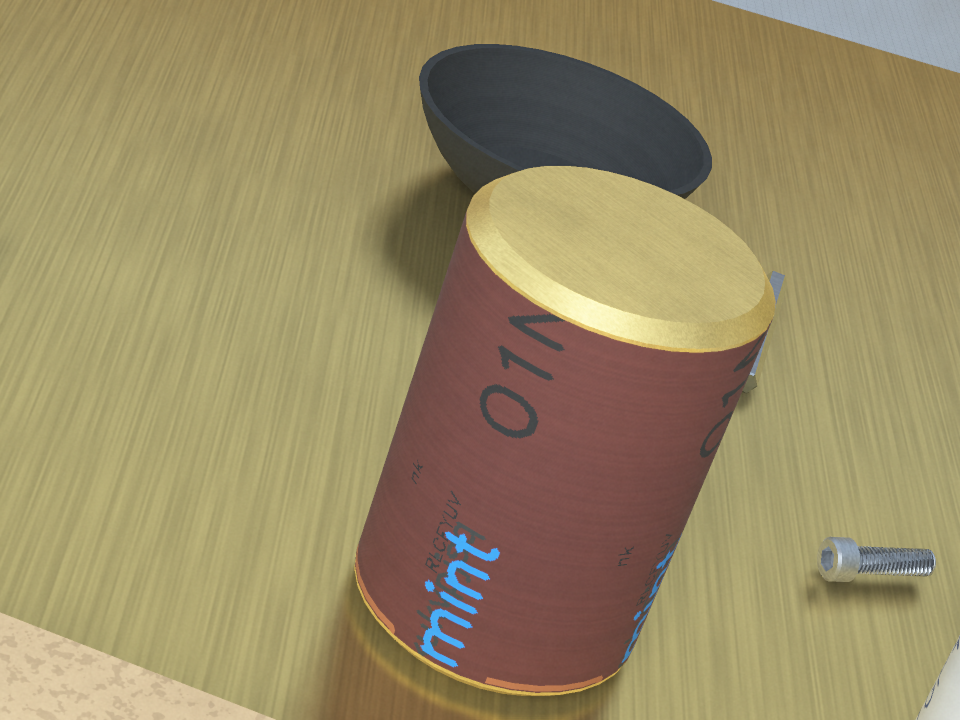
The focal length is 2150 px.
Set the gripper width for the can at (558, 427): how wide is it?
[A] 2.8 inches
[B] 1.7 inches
[A] 2.8 inches
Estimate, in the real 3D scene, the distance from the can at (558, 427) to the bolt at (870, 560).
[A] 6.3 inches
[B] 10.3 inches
[A] 6.3 inches
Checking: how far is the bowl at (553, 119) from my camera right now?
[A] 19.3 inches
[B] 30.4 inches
[B] 30.4 inches
